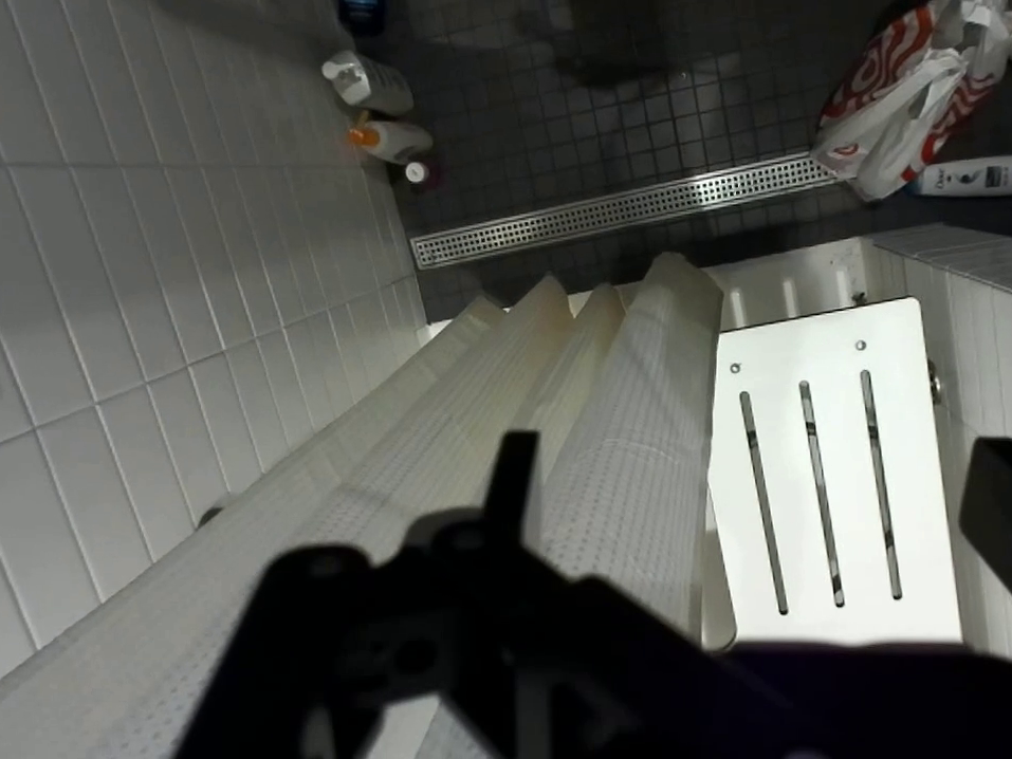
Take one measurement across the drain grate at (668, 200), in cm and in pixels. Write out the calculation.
Actual size ≈ 88.7 cm
Edges: (413, 257), (827, 165)
Size in the image = sqrt((827 - 413)^2 + (257 - 165)^2) = 424 px
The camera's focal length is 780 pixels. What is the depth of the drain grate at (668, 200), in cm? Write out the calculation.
Depth = focal length * actual size / size in the image = 780 * 88.7 / 424 = 163.2 cm
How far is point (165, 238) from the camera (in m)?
0.916
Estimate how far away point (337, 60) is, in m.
1.384
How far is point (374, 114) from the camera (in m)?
1.531
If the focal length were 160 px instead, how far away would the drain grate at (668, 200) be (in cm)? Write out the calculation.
Depth = focal length * actual size / size in the image = 160 * 88.7 / 424 = 33.5 cm
